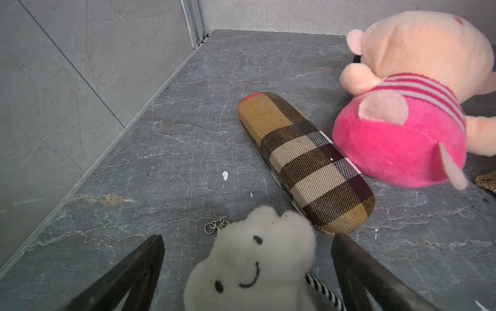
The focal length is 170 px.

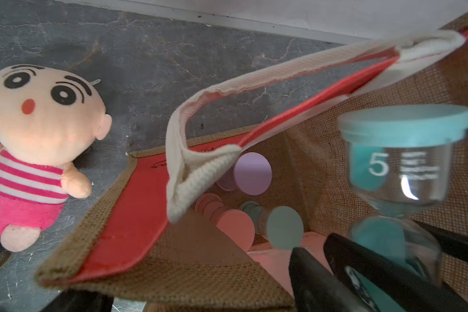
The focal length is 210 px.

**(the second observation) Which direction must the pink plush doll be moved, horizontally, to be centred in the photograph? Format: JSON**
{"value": "right"}

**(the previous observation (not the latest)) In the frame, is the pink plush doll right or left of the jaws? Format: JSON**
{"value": "right"}

